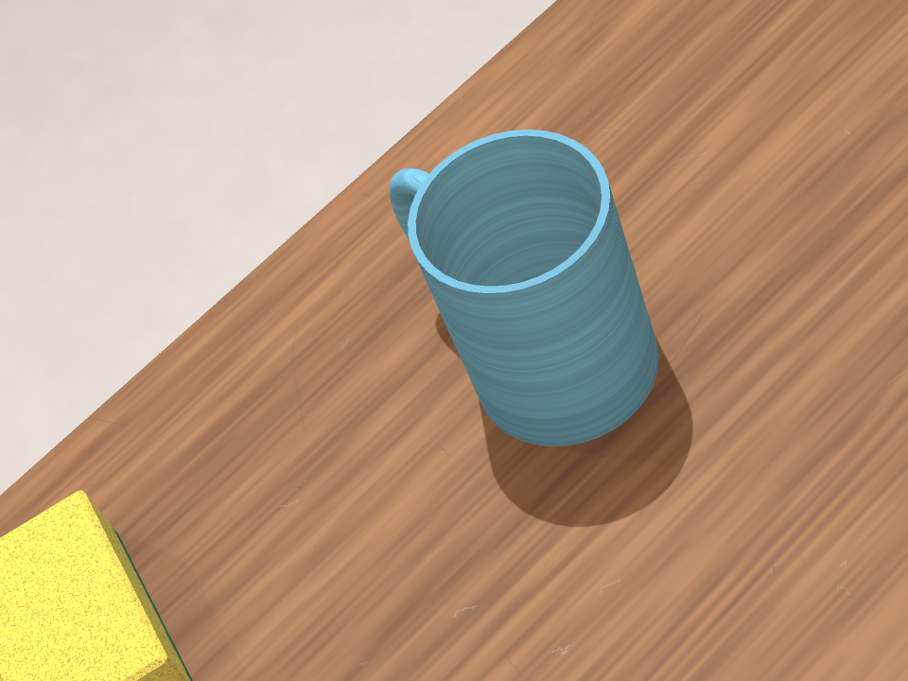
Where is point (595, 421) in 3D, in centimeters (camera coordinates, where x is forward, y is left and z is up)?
(72.4, -5.3, -3.1)

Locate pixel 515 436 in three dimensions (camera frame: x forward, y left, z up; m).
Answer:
(0.740, -0.024, -0.037)

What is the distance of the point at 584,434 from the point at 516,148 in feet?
0.370

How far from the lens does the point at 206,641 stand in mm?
725

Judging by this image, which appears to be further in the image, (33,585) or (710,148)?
(710,148)

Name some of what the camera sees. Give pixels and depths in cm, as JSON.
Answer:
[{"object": "mug", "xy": [551, 325], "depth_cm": 67.3}]

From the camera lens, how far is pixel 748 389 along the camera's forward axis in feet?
2.386

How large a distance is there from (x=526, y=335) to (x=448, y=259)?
5.9cm

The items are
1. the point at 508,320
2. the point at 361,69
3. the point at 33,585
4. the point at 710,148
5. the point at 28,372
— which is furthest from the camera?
the point at 361,69

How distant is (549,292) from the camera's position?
2.162ft

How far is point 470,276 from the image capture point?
738mm

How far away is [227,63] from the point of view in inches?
82.86

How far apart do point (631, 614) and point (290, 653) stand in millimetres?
128

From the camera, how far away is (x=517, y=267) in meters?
0.754

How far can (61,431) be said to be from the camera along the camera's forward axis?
6.117ft

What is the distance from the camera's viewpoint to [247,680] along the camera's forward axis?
2.331ft

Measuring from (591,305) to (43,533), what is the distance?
22.8cm

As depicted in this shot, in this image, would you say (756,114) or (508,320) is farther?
(756,114)
